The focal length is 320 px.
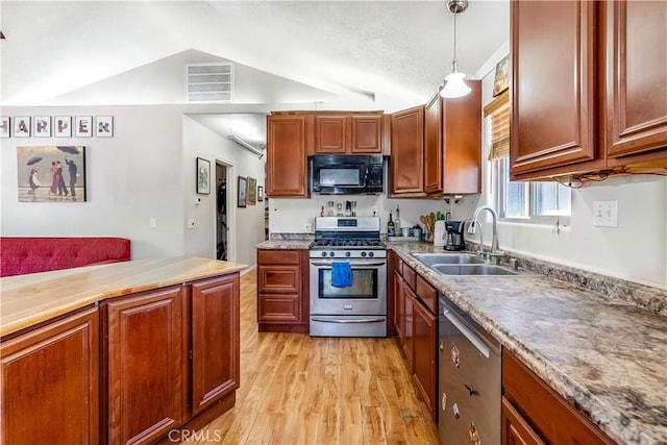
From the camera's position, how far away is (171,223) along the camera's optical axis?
4.03m

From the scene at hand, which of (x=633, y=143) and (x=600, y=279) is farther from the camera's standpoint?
(x=600, y=279)

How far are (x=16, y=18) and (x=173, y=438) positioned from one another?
391 cm

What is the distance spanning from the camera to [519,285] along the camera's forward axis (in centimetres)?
146

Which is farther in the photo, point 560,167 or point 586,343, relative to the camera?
point 560,167

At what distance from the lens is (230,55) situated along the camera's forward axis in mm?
3887

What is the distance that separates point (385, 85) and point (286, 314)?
2.64 metres

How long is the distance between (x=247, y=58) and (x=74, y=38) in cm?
172

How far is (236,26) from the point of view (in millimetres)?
3076

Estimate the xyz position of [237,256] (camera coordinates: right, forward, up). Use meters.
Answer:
(-1.71, 5.75, -0.61)

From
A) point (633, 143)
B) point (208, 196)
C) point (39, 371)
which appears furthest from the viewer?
point (208, 196)

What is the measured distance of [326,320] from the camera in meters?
3.18

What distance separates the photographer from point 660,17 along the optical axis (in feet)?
2.43

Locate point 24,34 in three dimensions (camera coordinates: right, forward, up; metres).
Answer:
(-3.04, 3.19, 1.84)

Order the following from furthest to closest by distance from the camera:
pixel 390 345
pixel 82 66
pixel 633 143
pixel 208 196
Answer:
1. pixel 208 196
2. pixel 82 66
3. pixel 390 345
4. pixel 633 143

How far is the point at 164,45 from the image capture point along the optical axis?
3.75 m

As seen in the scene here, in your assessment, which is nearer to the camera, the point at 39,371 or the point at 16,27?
the point at 39,371

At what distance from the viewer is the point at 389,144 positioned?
11.5 ft

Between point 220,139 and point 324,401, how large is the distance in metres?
4.27

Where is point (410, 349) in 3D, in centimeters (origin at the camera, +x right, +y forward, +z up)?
(55, 233, -91)

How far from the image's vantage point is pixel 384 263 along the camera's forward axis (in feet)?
10.3

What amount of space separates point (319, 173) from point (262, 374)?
6.66 feet

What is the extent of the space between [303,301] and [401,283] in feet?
3.50
